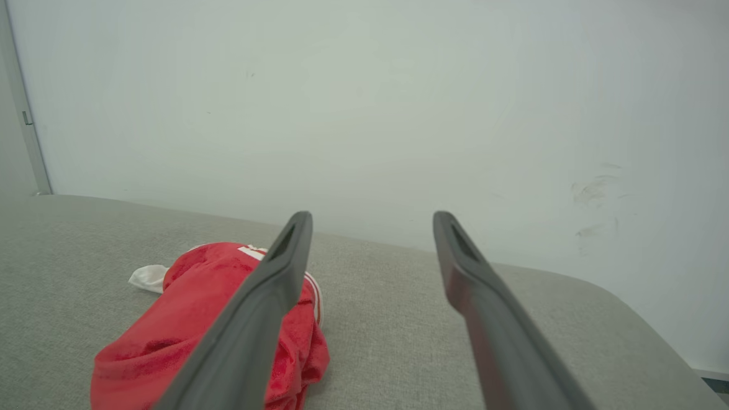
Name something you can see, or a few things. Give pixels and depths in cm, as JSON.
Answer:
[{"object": "shirt", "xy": [177, 318], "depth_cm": 22.3}]

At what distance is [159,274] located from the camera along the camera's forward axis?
0.344m

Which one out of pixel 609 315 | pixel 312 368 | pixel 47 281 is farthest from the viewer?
pixel 609 315

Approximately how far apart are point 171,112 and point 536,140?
0.798 metres

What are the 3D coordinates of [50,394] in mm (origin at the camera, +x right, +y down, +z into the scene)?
(-240, 145, 217)

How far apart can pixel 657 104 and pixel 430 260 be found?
52.1 centimetres

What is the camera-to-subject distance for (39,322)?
272 millimetres

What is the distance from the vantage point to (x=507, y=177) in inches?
24.31

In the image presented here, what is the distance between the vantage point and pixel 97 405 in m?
0.188

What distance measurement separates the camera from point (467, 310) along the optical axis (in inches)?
3.02

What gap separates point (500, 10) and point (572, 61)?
162 millimetres

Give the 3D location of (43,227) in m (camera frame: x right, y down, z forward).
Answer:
(-0.478, 0.034, 0.434)

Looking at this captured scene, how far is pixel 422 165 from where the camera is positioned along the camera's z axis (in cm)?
63.8

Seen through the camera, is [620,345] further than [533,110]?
No

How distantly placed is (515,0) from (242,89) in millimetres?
559

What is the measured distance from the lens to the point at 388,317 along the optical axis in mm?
331

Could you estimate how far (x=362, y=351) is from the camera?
0.285 m

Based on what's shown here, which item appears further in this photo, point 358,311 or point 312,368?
point 358,311
